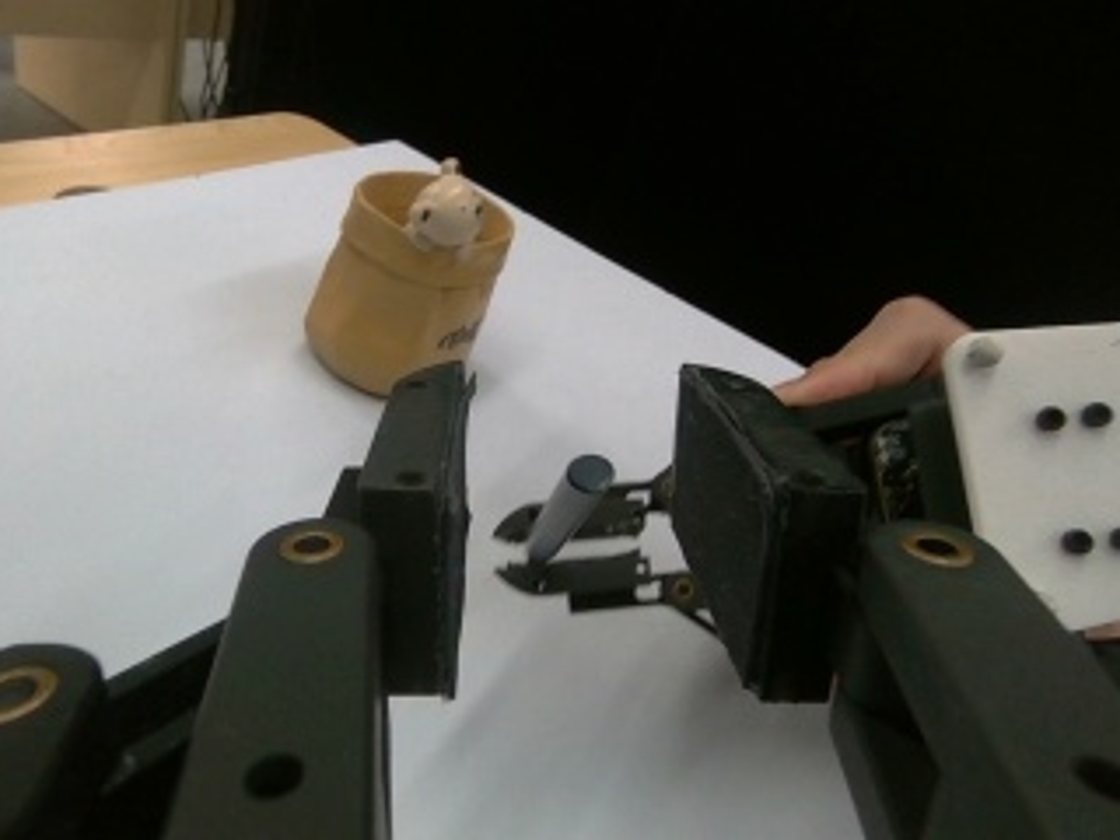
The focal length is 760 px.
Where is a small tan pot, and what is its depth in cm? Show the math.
Location: (397, 309)
Endpoints: (329, 255), (482, 315)
Apparent span = √((482 - 329)² + (315 - 255)²) = 164 px
Actual span ≈ 7.1 cm
Distance from the camera = focal length · actual span / apparent span = 760 · 7.1 / 164 = 32.9 cm
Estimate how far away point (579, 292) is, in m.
0.491
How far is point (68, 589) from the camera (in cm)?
22.4
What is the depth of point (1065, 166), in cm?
76.7
